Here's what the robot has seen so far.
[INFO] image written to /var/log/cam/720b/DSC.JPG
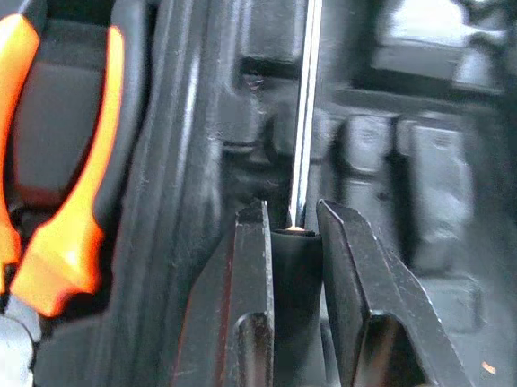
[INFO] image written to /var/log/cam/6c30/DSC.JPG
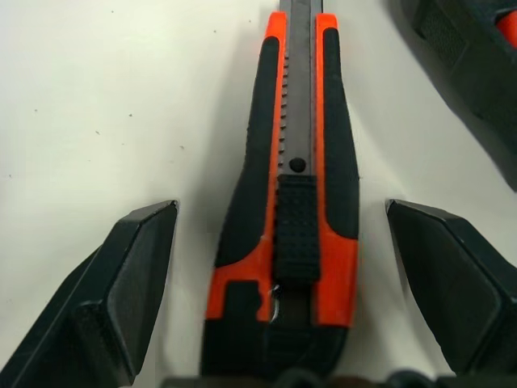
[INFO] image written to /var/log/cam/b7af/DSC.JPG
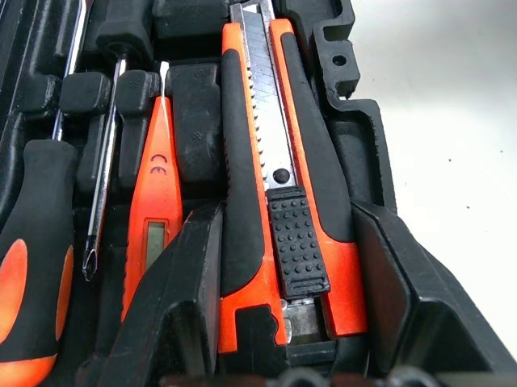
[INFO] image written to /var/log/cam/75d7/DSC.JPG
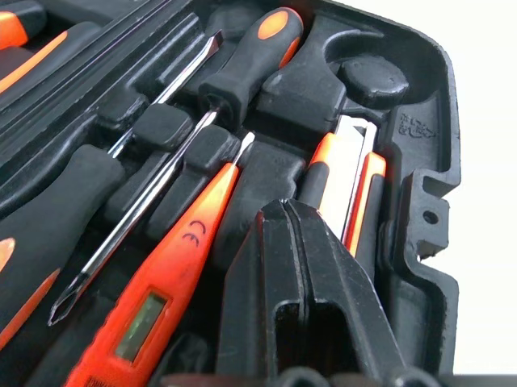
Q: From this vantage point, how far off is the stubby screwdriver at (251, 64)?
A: 14.1 centimetres
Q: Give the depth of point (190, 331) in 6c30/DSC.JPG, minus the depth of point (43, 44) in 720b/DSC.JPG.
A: -2.4 centimetres
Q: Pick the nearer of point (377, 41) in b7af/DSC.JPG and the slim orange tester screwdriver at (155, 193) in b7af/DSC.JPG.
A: the slim orange tester screwdriver at (155, 193) in b7af/DSC.JPG
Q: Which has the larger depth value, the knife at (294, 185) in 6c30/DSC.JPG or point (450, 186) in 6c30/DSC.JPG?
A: point (450, 186) in 6c30/DSC.JPG
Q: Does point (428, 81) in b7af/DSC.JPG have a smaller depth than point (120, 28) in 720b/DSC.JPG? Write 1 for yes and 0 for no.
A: 0
